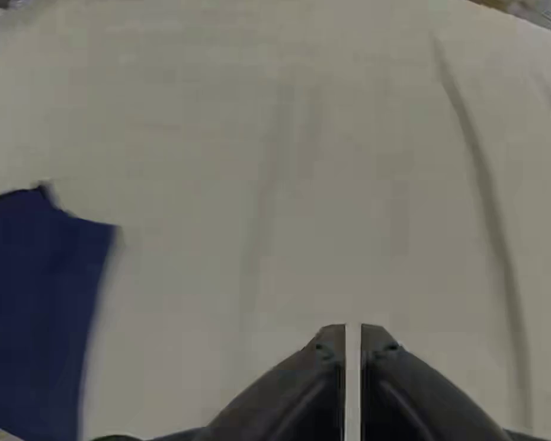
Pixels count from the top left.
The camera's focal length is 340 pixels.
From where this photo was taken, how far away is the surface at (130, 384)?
approximately 26 cm
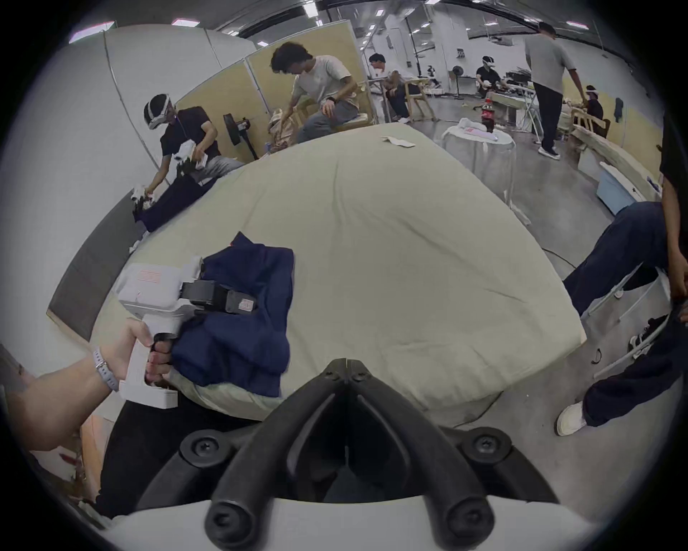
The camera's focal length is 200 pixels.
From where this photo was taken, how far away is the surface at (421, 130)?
approximately 213 cm
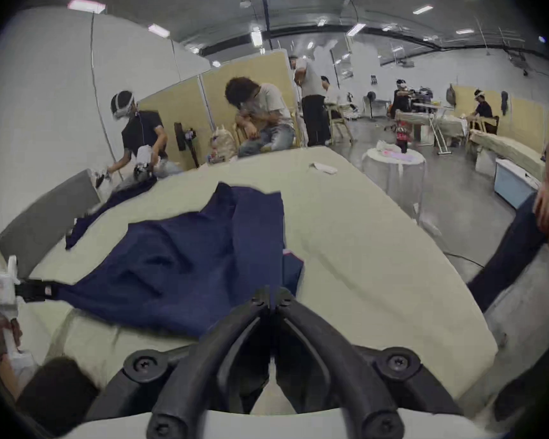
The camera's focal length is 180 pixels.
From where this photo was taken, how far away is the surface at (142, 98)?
approximately 175 cm
